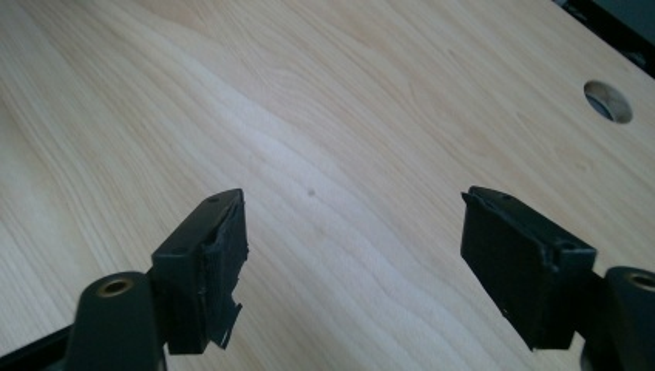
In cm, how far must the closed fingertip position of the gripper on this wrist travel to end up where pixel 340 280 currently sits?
7.6

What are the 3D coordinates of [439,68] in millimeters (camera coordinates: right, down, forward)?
(91, -94, 271)

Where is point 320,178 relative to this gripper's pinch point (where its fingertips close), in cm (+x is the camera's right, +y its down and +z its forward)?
(-1.3, -1.0, 8.7)

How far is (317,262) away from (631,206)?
0.802 feet

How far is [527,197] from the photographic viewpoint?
0.231m

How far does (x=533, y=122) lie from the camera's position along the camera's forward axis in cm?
26.8

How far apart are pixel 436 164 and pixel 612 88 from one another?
22.9 centimetres

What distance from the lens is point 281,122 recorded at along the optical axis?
21.1cm

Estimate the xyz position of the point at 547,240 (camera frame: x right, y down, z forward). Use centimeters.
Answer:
(4.5, 1.1, 6.7)

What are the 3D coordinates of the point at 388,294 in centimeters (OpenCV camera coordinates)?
(3.3, 5.8, 17.8)

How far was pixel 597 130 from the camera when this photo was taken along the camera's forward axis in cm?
28.1

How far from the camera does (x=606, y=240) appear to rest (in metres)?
0.230

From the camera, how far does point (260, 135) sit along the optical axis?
204 mm

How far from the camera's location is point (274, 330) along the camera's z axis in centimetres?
15.8

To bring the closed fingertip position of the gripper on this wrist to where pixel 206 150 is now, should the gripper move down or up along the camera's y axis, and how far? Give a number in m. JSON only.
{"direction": "up", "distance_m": 0.026}

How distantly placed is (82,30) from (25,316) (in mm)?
168

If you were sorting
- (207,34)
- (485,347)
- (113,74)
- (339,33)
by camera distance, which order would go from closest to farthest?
(485,347), (113,74), (207,34), (339,33)

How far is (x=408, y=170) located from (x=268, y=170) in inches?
3.54

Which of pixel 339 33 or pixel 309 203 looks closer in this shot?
pixel 309 203

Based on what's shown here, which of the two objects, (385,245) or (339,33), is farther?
(339,33)

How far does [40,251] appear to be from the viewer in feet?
0.492

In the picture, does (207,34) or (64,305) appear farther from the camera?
(207,34)

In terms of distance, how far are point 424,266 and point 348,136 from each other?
0.092m

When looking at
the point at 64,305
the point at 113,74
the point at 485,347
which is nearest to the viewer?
the point at 64,305

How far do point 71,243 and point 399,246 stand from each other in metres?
0.164

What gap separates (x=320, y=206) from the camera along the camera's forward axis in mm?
192

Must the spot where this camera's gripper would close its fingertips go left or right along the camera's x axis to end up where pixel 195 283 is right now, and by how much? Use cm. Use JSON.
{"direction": "left", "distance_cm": 3.5}
